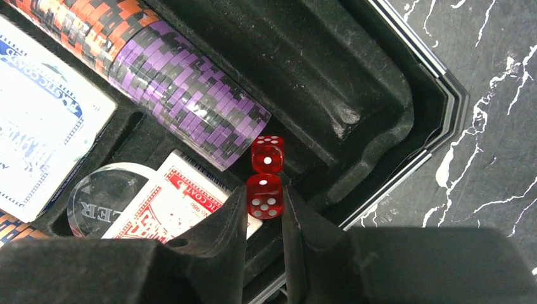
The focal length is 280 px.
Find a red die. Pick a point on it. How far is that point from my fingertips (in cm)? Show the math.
Where the fingertips would meet: pixel (265, 190), depth ~ 14.9 cm
Red die: pixel (263, 183), depth ~ 14.1 cm
Ahead = object depth - fingertip depth = 14.1 - 14.9 = -0.8 cm
Right of the fingertips ~ -0.1 cm
Down from the fingertips ~ -0.4 cm
Straight-line distance = sqrt(ahead**2 + right**2 + down**2) = sqrt((-0.8)**2 + (-0.1)**2 + (-0.4)**2) = 0.9 cm
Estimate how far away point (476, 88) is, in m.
0.16
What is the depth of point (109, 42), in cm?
11.2
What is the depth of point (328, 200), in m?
0.14
